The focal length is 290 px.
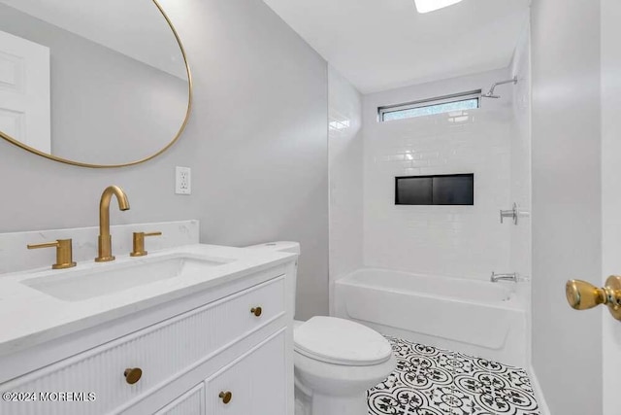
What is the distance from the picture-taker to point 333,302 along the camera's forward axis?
8.47 ft

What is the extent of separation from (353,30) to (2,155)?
6.60 feet

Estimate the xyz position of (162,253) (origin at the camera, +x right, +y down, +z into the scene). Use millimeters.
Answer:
(-565, 174, 1115)

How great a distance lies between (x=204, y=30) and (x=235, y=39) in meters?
0.22

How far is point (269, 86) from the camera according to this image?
6.02 feet

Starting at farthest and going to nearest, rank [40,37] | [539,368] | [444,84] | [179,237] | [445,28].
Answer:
[444,84]
[445,28]
[539,368]
[179,237]
[40,37]

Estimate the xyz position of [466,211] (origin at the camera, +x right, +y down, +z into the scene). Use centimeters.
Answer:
(148, 4, 278)

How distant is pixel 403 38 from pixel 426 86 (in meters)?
0.94

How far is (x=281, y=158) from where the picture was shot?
6.35 ft

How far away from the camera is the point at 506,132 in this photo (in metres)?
2.62

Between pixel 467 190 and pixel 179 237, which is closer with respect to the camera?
pixel 179 237

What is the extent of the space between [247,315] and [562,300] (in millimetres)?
1267

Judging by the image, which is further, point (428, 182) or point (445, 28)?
point (428, 182)

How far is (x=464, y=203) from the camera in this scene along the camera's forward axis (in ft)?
8.99

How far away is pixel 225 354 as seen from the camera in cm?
76

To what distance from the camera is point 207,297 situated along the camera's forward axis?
28.0 inches

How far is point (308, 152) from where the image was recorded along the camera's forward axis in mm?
2223

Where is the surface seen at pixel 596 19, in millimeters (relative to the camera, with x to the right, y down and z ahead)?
(816, -535, 834)

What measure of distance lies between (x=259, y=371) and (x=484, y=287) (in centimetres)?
246

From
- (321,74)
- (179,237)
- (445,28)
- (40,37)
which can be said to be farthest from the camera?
(321,74)

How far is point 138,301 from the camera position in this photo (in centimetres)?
56

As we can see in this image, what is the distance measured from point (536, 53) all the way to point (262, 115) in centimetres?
159

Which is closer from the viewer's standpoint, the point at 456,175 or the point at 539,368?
the point at 539,368
